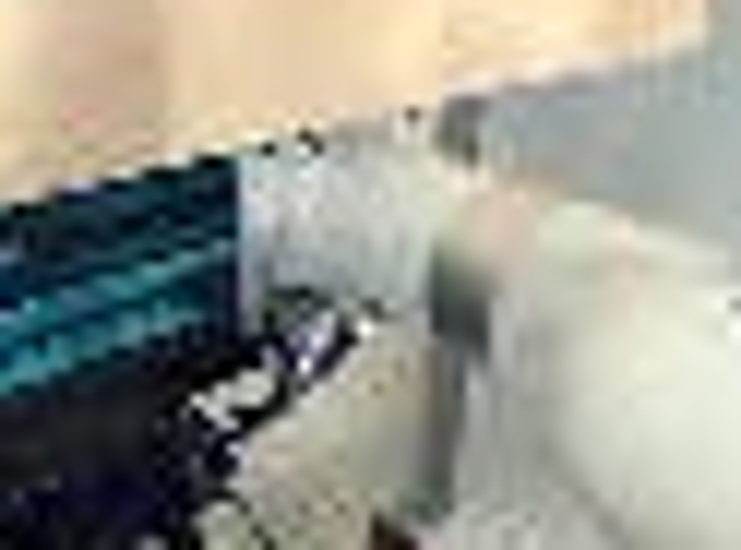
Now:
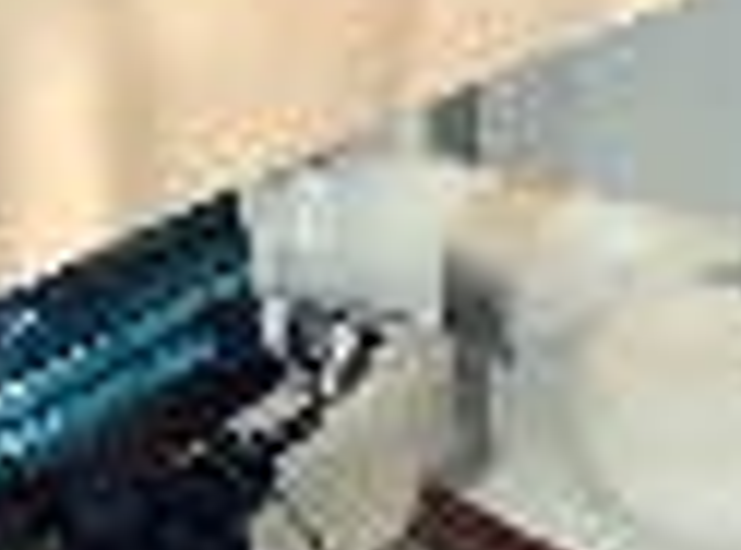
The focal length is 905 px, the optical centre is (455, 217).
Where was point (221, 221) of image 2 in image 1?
[211, 186]
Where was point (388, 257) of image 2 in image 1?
[377, 246]
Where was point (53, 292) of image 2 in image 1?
[29, 227]
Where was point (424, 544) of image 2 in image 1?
out of view
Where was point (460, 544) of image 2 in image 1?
out of view
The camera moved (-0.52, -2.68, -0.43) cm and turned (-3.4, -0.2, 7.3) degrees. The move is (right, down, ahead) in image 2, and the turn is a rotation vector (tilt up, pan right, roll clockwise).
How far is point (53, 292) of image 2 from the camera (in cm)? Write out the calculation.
Same point in image 1: (29, 227)
Lens distortion: too large to triangulate
Estimated depth ≈ 41.7 cm
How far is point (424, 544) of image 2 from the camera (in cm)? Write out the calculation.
Same point in image 1: out of view, so can't triangulate
Estimated depth ≈ 188.6 cm
